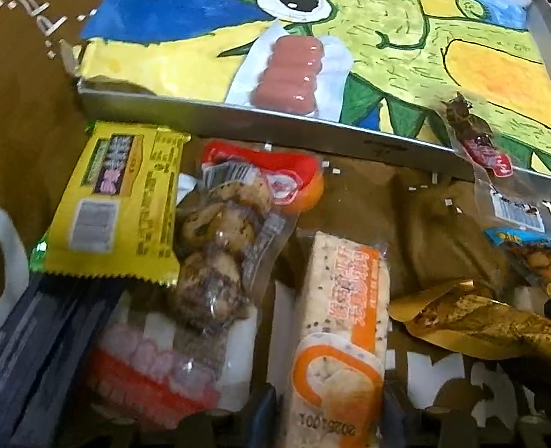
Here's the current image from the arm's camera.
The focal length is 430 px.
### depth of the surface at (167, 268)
approximately 15.8 centimeters

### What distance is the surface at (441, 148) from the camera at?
approximately 21.5 centimeters

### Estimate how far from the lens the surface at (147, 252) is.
approximately 15.7 centimeters

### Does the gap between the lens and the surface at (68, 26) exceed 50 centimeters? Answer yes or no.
no

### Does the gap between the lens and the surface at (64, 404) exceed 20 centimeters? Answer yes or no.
no

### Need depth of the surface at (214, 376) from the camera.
approximately 15.4 centimeters

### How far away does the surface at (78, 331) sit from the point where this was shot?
approximately 14.5 centimeters

